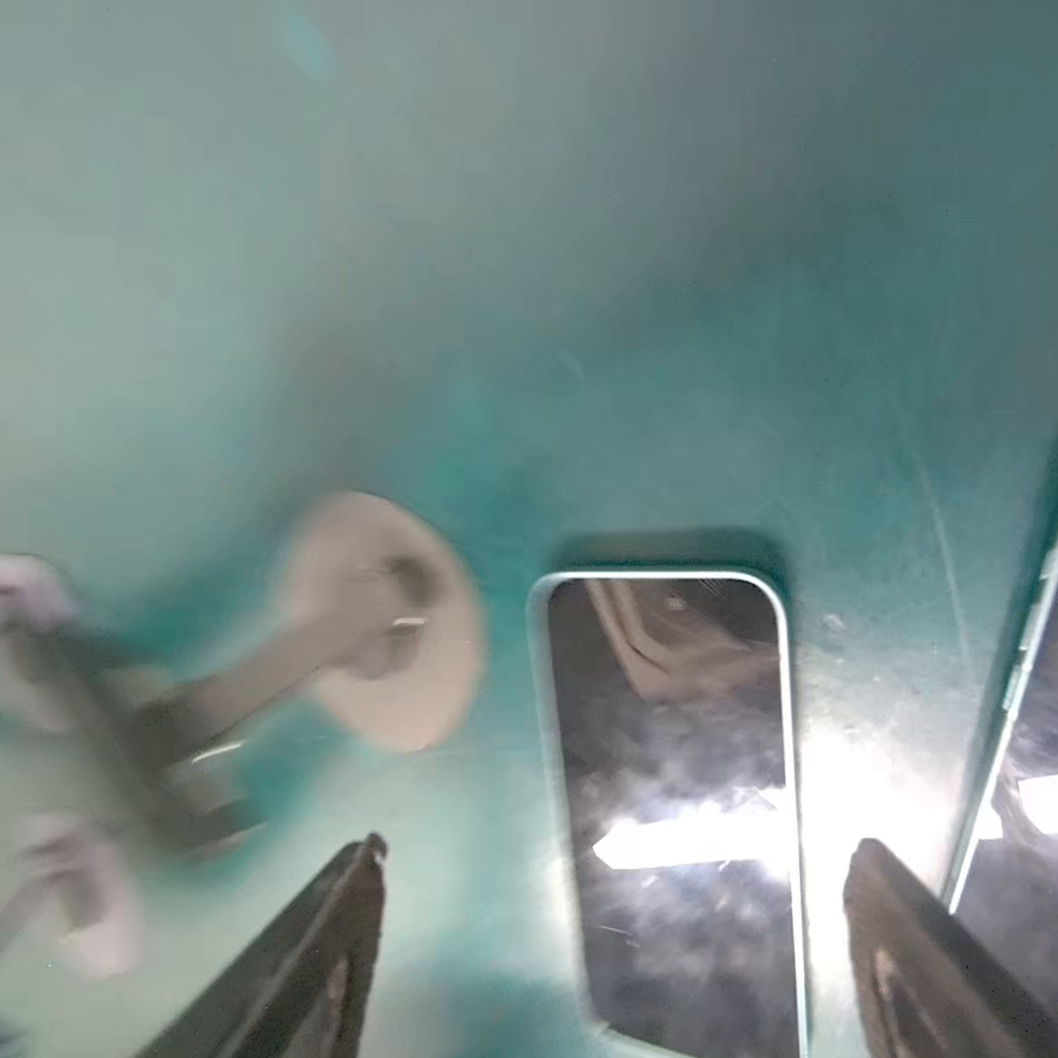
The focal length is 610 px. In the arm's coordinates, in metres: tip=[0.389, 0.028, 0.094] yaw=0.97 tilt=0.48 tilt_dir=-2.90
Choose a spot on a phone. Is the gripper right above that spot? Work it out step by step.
Phone: at (663, 646)
Going straight down, the gripper lands at: (717, 675)
Gap right in the image ~ -0.015 m
Gap up in the image ~ 0.006 m
Image right, in the arm's axes = (cos(yaw), sin(yaw)) = (cos(0.97), sin(0.97)) = (0.565, 0.825)
Image up, in the arm's axes = (-sin(yaw), cos(yaw)) = (-0.825, 0.565)
Move = gap right * image right + gap up * image up = -0.015 * (0.565, 0.825) + 0.006 * (-0.825, 0.565) = (-0.013, -0.009) m
Target = tip + move = (0.389, 0.028) + (-0.013, -0.009) = (0.376, 0.019) m
Length of the move = sqrt((-0.013)**2 + (-0.009)**2) = 0.016 m
Lined up (within 0.02 m)? 0.016 < 0.02, so yes
